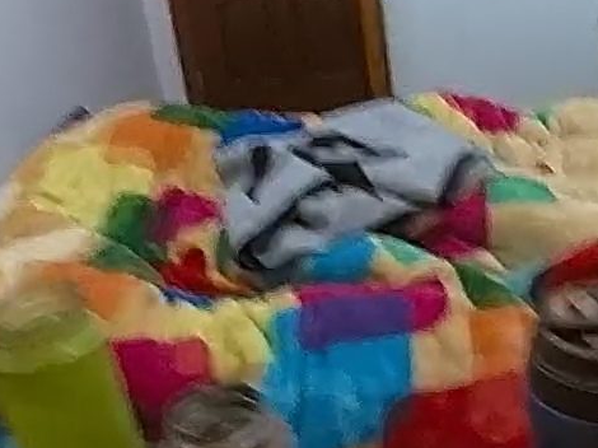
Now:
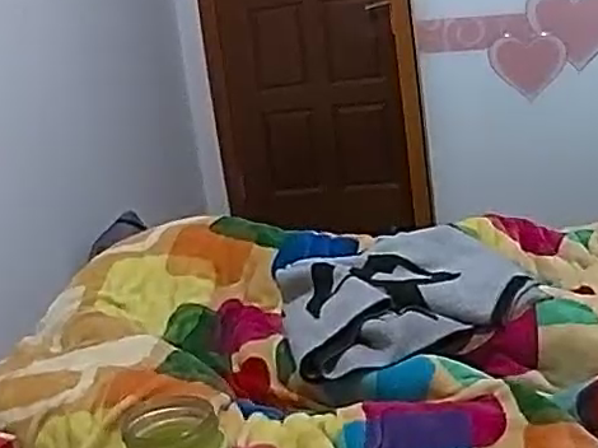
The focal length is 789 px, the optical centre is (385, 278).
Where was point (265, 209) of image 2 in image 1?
[217, 97]
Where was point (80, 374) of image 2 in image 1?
[3, 272]
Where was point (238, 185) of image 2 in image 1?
[195, 76]
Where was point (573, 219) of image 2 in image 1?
[533, 98]
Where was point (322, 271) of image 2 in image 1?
[261, 152]
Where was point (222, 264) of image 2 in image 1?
[161, 151]
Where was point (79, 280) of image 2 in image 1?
[16, 176]
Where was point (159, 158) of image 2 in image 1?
[110, 52]
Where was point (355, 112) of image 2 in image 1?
out of view
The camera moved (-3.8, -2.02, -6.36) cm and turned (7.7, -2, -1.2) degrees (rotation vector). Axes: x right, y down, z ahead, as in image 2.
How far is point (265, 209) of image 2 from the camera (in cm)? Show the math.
Match in image 1: (217, 97)
Lens distortion: too large to triangulate
Depth by eye ≈ 327.7 cm
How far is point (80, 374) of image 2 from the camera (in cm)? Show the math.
Match in image 1: (3, 272)
Lens distortion: too large to triangulate
Depth by eye ≈ 89.0 cm
